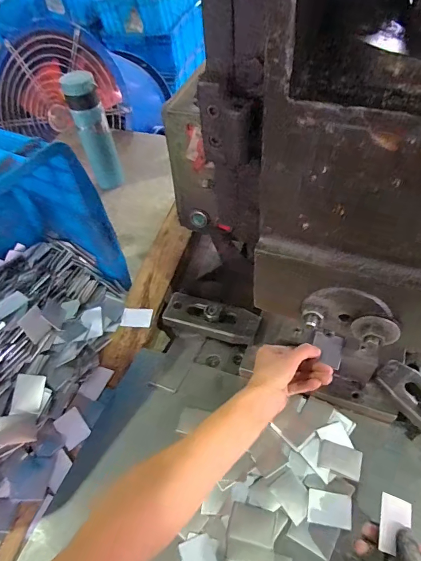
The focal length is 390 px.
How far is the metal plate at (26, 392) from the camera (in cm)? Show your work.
Opposite edges: (29, 374), (29, 414)
True span ≈ 5.3 cm
Apparent span = 414 - 374 = 40 px
Distance = focal length * true span / apparent span = 390 * 5.3 / 40 = 51.7 cm
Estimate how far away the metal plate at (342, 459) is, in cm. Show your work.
Opposite edges: (318, 454), (361, 467)
True span ≈ 5.4 cm
Apparent span = sqrt((361 - 318)^2 + (467 - 454)^2) = 45 px
Distance = focal length * true span / apparent span = 390 * 5.4 / 45 = 46.8 cm
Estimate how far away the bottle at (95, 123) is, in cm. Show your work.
Opposite edges: (73, 70), (112, 189)
True span ≈ 25.8 cm
Apparent span = sqrt((112 - 73)^2 + (189 - 70)^2) = 125 px
Distance = focal length * true span / apparent span = 390 * 25.8 / 125 = 80.5 cm
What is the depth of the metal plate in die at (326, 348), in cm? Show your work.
Opposite edges: (333, 335), (333, 370)
True span ≈ 4.3 cm
Apparent span = 370 - 335 = 35 px
Distance = focal length * true span / apparent span = 390 * 4.3 / 35 = 47.9 cm
